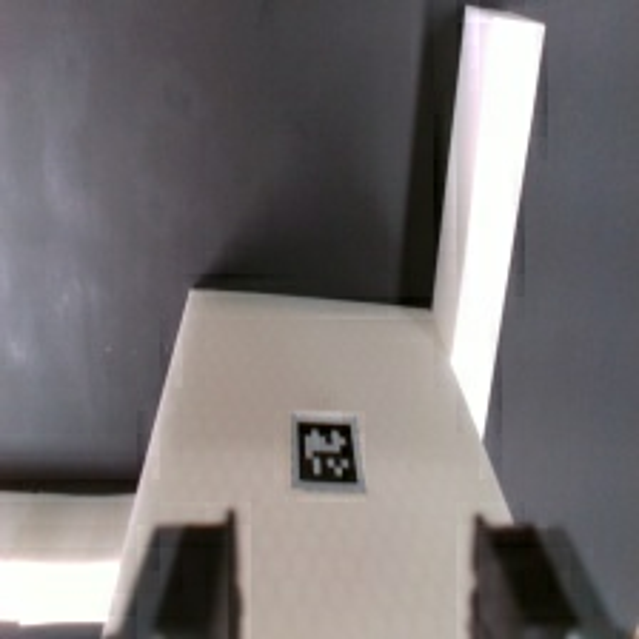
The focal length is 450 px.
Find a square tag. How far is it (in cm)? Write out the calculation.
Position in the image: (326, 455)
Endpoints: (292, 453), (358, 453)
Size in pixels = 358 - 292 = 66 px
Actual size ~ 2.3 cm
Distance from the camera = focal length * actual size / size in pixels = 450 * 2.3 / 66 = 15.7 cm
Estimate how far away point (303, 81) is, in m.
0.20
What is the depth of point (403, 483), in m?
0.15
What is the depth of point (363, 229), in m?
0.22
